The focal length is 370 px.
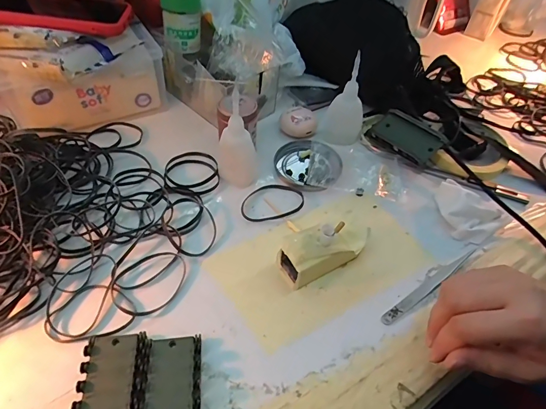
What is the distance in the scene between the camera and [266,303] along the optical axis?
0.33 meters

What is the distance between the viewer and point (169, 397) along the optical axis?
262 mm

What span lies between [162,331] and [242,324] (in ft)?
0.22

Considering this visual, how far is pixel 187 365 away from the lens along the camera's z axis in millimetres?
278

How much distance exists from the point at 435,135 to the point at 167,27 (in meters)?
0.36

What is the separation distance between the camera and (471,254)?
37.9 cm

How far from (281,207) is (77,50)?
25.8 cm

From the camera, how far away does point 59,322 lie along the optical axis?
30.8 centimetres

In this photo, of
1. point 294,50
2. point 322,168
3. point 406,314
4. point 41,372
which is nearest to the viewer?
point 41,372

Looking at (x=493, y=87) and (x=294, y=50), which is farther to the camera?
(x=493, y=87)

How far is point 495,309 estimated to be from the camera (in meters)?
0.27

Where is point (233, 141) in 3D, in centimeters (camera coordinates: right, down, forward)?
(-4.1, -6.5, 38.6)

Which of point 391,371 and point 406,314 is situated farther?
point 406,314

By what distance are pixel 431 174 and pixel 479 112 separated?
17.2cm

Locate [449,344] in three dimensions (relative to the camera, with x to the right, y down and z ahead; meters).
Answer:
(0.131, 0.104, 0.276)

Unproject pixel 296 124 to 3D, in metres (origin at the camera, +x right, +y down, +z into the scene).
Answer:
(0.029, -0.101, 0.470)

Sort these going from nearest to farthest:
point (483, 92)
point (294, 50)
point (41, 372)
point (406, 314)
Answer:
point (41, 372), point (406, 314), point (294, 50), point (483, 92)

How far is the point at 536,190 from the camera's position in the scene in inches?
17.57

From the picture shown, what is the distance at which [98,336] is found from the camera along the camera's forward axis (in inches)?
11.60

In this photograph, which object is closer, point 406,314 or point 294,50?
point 406,314

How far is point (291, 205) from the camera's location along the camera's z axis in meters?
0.40

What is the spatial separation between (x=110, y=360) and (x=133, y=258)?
0.10 metres

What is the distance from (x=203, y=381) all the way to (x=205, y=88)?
0.33m
